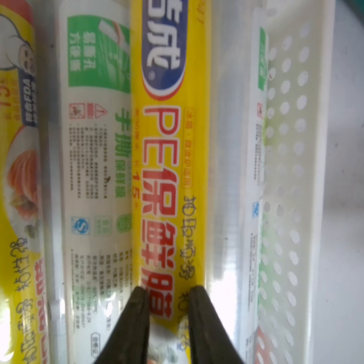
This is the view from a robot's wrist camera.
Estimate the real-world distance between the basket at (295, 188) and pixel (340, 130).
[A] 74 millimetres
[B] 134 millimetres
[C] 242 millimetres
[B]
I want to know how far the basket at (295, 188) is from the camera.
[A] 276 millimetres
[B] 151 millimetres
[B]
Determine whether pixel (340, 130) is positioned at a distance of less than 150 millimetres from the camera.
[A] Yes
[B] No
[B]
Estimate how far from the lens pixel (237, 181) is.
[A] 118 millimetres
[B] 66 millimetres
[A]
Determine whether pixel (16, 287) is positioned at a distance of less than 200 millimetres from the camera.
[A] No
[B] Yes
[B]
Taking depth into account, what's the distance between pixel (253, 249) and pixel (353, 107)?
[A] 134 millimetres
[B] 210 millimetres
[B]
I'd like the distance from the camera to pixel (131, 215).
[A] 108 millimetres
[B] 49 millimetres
[A]
